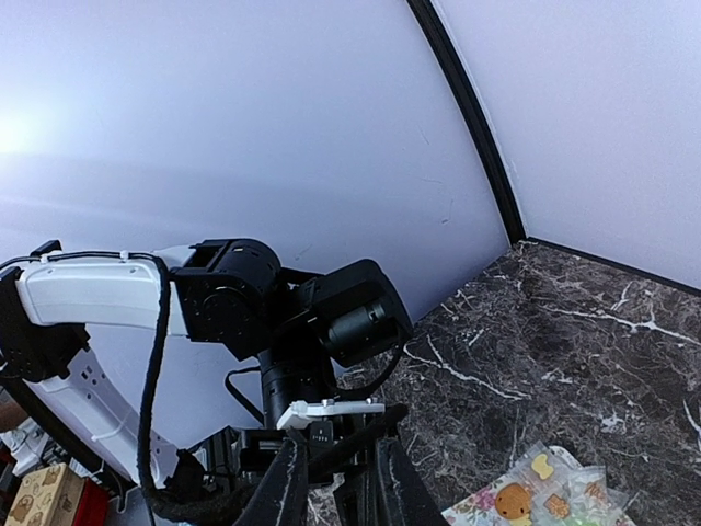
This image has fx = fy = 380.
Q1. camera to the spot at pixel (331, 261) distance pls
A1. About 65.3 centimeters.

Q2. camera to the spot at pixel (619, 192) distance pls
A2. About 45.8 centimeters.

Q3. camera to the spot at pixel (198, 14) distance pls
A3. About 47.5 centimeters.

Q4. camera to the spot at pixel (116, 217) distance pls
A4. About 51.8 centimeters.

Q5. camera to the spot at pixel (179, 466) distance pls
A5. About 40.5 centimeters.

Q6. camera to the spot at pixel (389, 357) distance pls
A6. About 62.9 centimeters.

